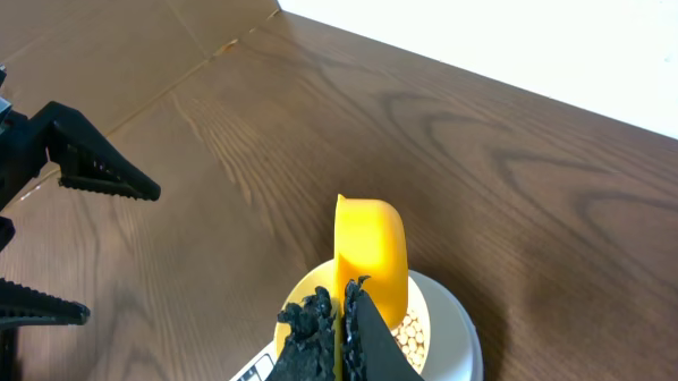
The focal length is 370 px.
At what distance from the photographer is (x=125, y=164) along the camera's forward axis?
0.255m

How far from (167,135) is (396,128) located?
47.9cm

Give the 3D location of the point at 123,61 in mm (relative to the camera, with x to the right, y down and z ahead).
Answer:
(-467, -279, 777)

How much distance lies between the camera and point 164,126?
2.455ft

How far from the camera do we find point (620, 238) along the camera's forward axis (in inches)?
12.57

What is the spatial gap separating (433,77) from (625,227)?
0.313 metres

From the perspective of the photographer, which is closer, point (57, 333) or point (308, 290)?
point (308, 290)

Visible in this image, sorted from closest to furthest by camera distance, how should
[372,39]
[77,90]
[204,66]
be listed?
[372,39], [77,90], [204,66]

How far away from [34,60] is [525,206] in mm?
887

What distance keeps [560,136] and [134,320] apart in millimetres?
548

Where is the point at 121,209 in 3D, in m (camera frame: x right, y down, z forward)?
(-0.374, 0.032, 0.619)

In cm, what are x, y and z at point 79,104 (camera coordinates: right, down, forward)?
(-55.9, -18.5, 77.0)

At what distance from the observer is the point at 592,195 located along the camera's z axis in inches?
13.81

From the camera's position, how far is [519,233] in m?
0.353

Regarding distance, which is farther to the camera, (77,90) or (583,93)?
(77,90)

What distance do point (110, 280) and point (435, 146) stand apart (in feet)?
1.606

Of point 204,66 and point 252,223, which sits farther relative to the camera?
point 204,66

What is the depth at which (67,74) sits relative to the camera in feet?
2.400

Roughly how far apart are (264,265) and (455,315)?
23.1 cm

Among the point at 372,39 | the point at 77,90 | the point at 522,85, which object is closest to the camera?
the point at 522,85

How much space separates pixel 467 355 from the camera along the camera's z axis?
0.886 feet

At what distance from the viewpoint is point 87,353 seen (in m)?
0.449

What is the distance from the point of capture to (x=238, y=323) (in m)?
0.398
